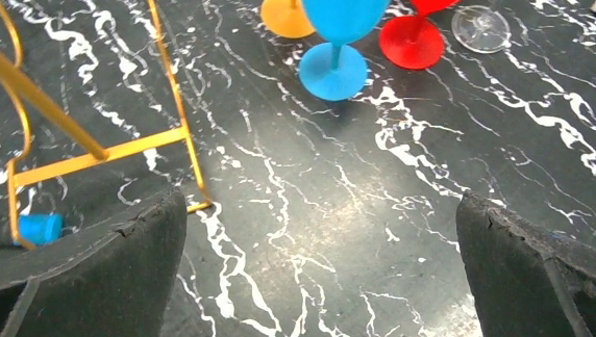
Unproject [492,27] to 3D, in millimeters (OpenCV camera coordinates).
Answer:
(229, -166, 507)

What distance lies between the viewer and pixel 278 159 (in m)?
0.447

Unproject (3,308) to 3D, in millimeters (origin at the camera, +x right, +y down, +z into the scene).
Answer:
(-43, 20, 69)

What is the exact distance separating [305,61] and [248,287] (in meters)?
0.241

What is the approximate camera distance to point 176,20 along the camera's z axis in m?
0.510

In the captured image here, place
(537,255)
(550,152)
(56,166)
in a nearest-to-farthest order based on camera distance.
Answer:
(537,255) → (56,166) → (550,152)

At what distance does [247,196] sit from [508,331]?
0.342m

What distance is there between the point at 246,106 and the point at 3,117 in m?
0.241

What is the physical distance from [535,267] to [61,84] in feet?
1.633

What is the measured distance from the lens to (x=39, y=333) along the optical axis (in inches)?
3.05

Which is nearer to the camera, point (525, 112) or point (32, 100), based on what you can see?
point (32, 100)

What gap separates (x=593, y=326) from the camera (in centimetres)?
7.2

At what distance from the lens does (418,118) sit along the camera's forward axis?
1.519 feet

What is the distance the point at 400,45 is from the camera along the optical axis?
0.495 m

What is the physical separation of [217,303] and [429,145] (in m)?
0.252

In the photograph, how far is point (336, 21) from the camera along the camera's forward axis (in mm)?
354

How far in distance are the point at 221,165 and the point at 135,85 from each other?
0.131 m

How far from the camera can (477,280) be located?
128mm

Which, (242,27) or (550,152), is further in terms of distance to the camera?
(242,27)

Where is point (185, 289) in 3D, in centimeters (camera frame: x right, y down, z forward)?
(-9.6, 10.5, 40.2)

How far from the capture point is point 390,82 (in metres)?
0.479

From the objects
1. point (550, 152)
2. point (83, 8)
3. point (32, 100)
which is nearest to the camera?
point (32, 100)

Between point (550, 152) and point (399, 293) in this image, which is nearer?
point (399, 293)
